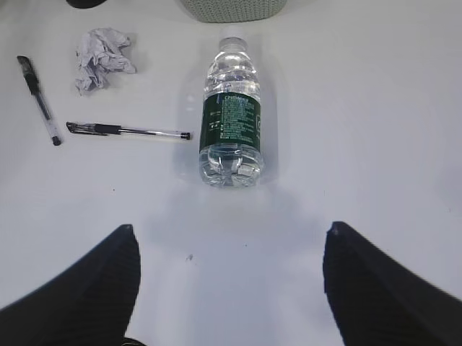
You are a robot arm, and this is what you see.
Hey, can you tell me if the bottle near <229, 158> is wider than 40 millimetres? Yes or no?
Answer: Yes
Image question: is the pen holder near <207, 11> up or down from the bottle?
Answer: up
